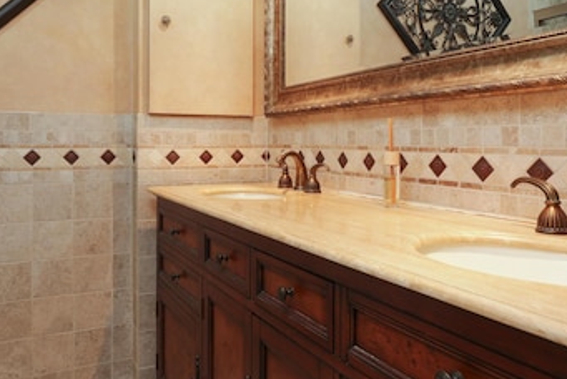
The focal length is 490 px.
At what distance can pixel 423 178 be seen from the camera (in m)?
1.54

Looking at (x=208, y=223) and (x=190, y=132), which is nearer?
(x=208, y=223)

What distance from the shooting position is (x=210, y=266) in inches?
58.5

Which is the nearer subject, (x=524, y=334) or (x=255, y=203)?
(x=524, y=334)

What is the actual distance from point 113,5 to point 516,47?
1.68 m

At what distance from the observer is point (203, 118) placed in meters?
2.24

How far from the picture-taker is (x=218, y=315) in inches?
57.4

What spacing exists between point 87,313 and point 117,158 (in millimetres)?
693

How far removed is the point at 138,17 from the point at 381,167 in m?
1.23

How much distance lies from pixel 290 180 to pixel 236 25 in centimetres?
77

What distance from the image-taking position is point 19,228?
2.03m

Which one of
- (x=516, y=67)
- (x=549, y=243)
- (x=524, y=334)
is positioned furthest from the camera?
(x=516, y=67)

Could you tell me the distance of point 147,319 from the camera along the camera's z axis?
86.0 inches

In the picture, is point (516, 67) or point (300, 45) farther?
point (300, 45)

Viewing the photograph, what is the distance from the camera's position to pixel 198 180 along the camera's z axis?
2.24m

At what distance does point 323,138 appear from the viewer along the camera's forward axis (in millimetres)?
2022

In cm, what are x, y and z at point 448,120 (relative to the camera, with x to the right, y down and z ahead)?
(48, -20, 145)

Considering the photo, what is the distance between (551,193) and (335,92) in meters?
0.94

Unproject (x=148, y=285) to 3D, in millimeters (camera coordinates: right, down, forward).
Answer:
(-596, 415, 2185)

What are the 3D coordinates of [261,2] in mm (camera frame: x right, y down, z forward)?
(-105, -889, 2277)

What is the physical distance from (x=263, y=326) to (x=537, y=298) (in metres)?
0.70

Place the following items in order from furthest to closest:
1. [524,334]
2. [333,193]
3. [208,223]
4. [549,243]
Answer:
[333,193] > [208,223] > [549,243] > [524,334]

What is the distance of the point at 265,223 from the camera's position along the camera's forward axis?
116 cm
